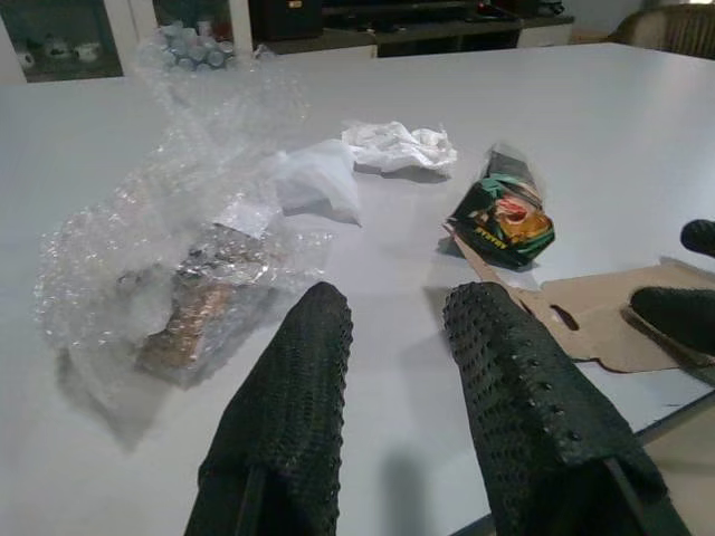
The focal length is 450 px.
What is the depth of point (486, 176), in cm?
28.0
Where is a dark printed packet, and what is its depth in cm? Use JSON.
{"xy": [499, 218], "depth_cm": 24.5}
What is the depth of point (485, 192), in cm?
24.5
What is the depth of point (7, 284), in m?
0.218
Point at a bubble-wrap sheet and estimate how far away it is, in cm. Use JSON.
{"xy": [170, 267], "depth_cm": 18.0}
